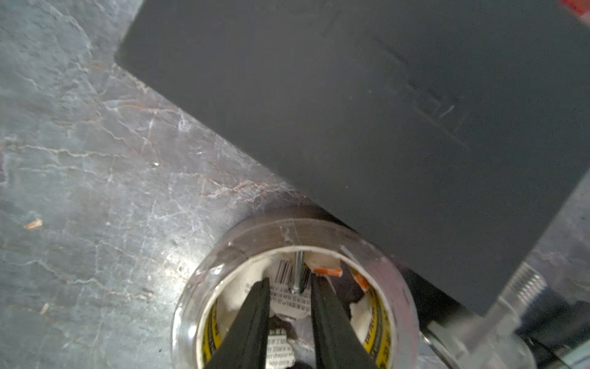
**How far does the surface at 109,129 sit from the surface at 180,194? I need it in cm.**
4cm

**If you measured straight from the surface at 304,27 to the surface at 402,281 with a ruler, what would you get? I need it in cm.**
10cm

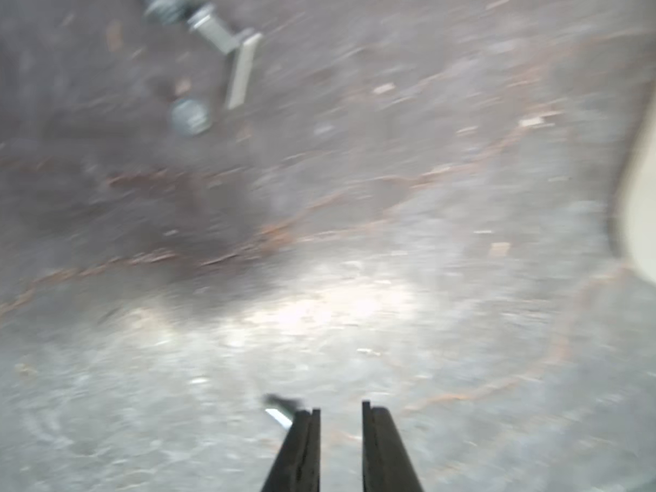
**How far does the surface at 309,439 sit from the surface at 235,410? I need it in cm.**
8cm

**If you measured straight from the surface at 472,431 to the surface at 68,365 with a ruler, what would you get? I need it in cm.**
18cm

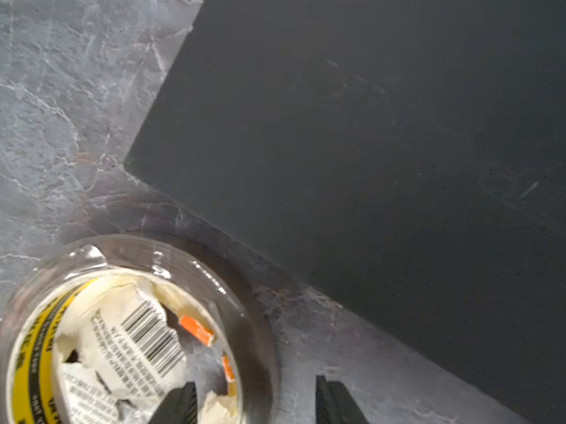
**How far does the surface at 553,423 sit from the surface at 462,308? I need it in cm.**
4cm

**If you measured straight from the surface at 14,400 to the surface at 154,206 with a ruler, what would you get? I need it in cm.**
8cm

